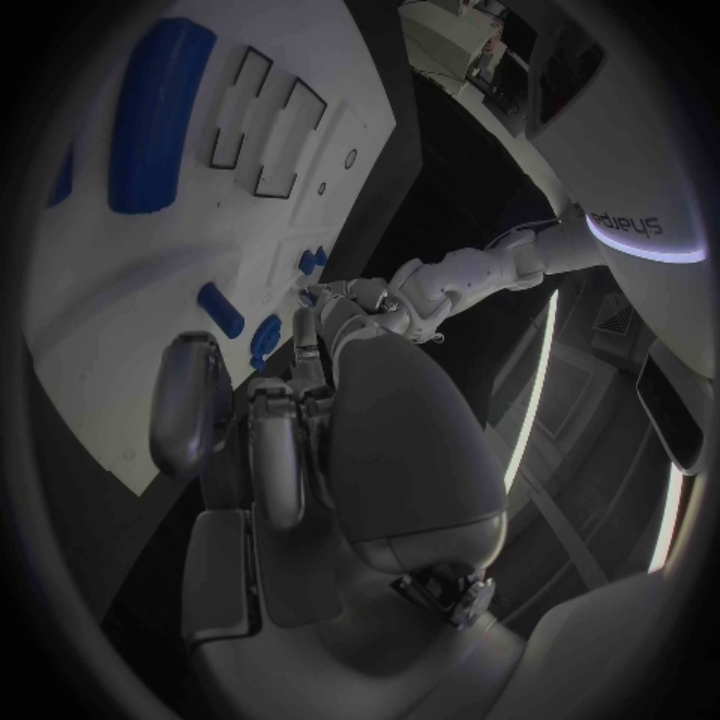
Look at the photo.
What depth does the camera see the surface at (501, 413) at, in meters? 2.22 meters
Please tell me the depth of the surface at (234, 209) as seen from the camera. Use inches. 5 inches
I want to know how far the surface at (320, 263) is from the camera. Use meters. 0.29 meters
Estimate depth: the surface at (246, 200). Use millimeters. 124 millimeters
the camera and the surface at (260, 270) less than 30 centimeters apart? yep
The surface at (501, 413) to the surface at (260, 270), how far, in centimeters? 296 centimeters
